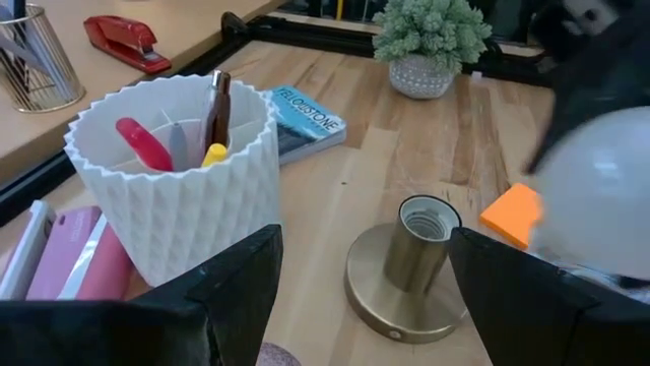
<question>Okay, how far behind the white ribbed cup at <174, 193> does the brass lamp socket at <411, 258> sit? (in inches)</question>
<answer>about 2.2 inches</answer>
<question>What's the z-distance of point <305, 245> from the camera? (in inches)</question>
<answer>about 11.1 inches</answer>
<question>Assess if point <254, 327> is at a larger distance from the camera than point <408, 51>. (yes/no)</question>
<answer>no</answer>
